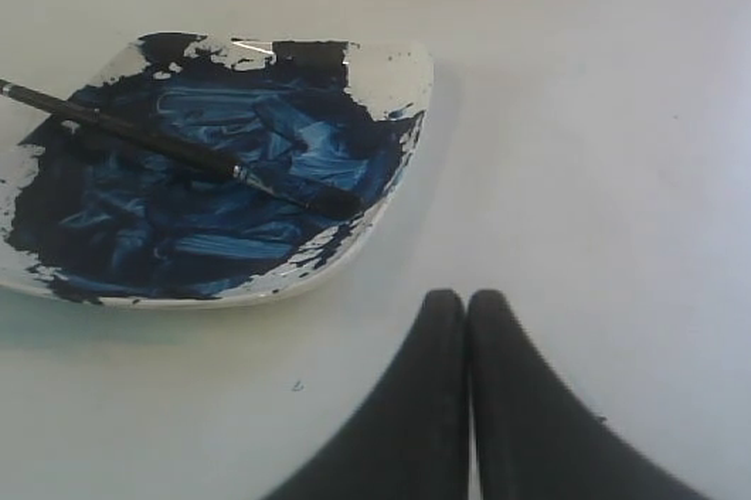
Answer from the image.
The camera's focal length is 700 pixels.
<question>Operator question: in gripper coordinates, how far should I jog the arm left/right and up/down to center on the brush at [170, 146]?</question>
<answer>16.1 cm to the left, then 6.2 cm down</answer>
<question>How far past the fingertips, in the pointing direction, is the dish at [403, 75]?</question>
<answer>about 34.4 cm</answer>
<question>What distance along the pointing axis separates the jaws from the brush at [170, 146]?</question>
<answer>about 28.3 cm</answer>
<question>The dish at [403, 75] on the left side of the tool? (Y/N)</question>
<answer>Y</answer>
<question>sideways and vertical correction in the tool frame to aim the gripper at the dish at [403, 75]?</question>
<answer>3.0 cm to the left, then 3.5 cm down</answer>
